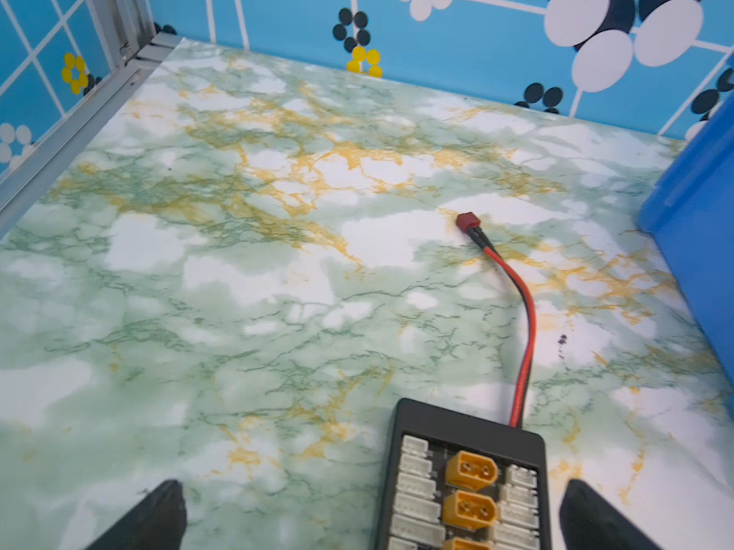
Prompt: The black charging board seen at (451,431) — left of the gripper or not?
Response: no

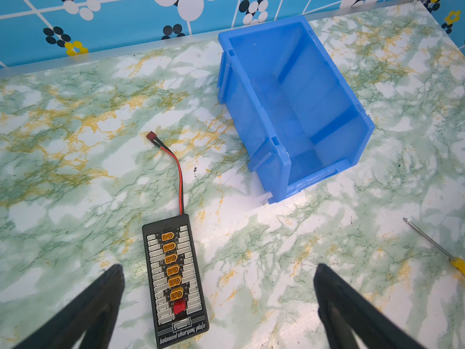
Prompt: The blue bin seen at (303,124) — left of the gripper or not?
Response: no

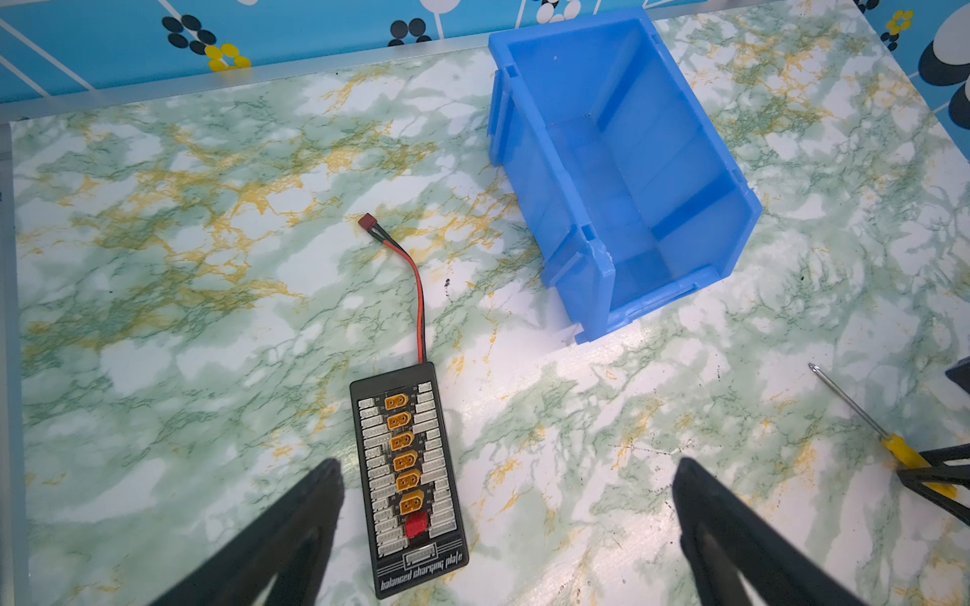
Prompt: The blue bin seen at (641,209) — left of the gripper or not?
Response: no

